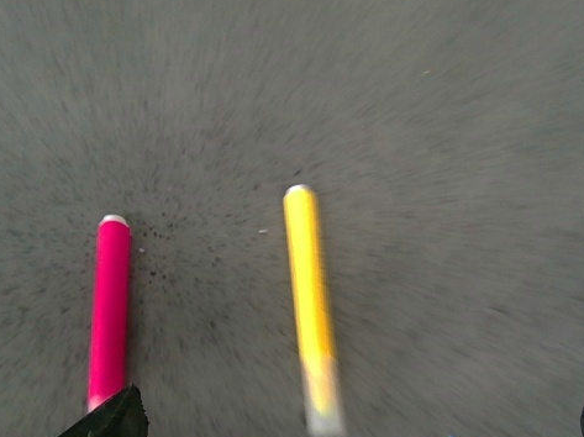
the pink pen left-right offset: 0.110 metres left
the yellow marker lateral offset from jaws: 0.009 metres left
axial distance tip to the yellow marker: 0.162 metres
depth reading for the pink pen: 0.267 metres
